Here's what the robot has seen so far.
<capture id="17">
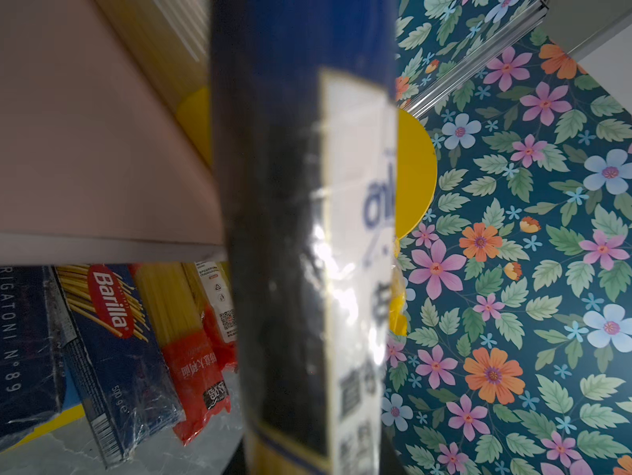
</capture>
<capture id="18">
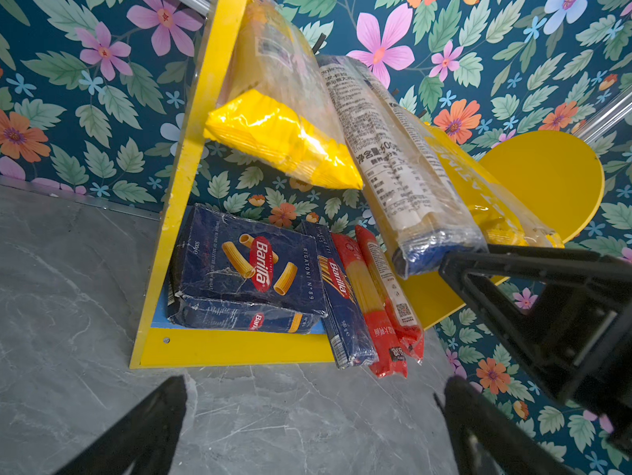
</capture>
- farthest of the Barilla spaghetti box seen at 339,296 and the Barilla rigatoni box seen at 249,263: the Barilla spaghetti box
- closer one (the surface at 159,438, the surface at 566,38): the surface at 159,438
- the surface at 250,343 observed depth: 50.2 cm
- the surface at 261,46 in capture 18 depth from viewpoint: 17.0 cm
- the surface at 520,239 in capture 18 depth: 25.2 cm
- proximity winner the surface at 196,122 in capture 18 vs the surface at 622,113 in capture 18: the surface at 196,122 in capture 18
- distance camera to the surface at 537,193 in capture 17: 59.7 cm
